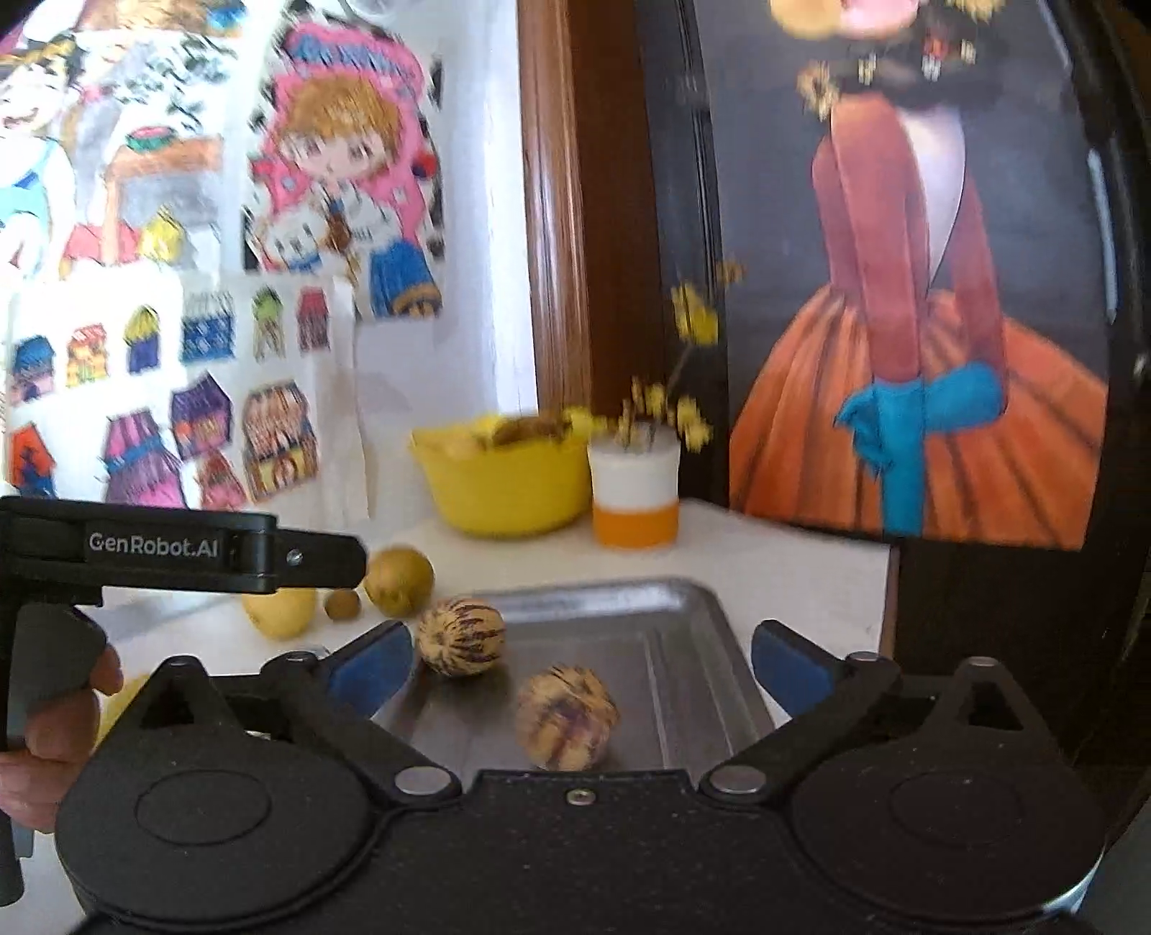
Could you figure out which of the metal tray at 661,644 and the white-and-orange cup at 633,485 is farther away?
Looks like the white-and-orange cup.

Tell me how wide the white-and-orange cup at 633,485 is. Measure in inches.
It measures about 2.9 inches.

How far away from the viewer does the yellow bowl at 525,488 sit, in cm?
48.0 centimeters.

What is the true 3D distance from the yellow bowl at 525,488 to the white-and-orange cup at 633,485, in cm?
Just about 10.0 centimeters.

